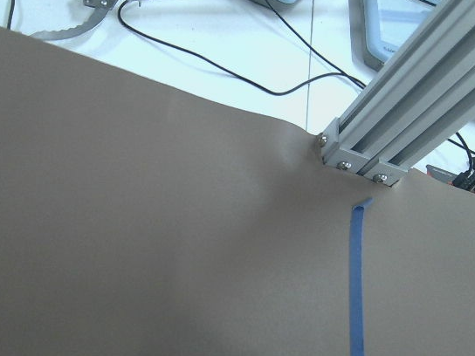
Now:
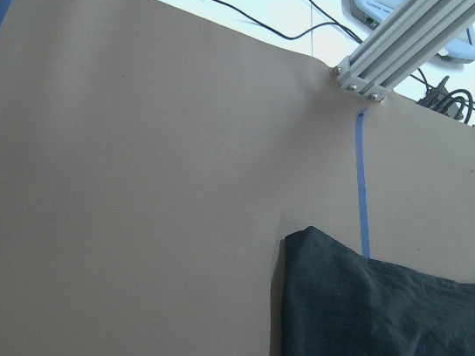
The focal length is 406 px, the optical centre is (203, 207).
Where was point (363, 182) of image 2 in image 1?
[360, 326]
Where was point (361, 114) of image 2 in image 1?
[359, 208]
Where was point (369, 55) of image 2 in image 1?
[365, 118]
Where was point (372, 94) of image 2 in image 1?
[378, 176]
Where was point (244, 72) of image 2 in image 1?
[168, 145]
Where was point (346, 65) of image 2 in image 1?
[333, 133]
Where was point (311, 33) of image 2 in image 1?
[307, 87]
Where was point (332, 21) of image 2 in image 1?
[337, 71]
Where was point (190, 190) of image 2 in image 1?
out of view
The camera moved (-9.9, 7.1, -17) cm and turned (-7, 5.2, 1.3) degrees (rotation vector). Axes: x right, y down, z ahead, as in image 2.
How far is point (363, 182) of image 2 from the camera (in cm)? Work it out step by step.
In image 1: (360, 326)
Lens distortion: small
Without the rotation = (360, 326) rotated by (7, -5.2, -1.3) degrees = (317, 268)
Shift in y = 268 − 182 = 86 px
Pixels from centre = 268 − 207 = 61 px
Depth = (focal length × move down − pixels from centre × move ahead) ÷ shift = (406 × 7.1 − 61 × (-17)) ÷ 86 = (2882.6 − (-1037)) ÷ 86 = 3919.6 ÷ 86 = 45.6 cm
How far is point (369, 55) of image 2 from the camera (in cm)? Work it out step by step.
In image 1: (365, 118)
Lens distortion: small
Without the rotation = (365, 118) rotated by (7, -5.2, -1.3) degrees = (326, 65)
Shift in x = 326 − 369 = -43 px
Pixels from centre = 326 − 203 = 123 px
Depth = (focal length × move right − pixels from centre × move ahead) ÷ shift = (406 × (-9.9) − 123 × (-17)) ÷ (-43) = (-4019.4 − (-2091)) ÷ (-43) = -1928.4 ÷ (-43) = 44.8 cm
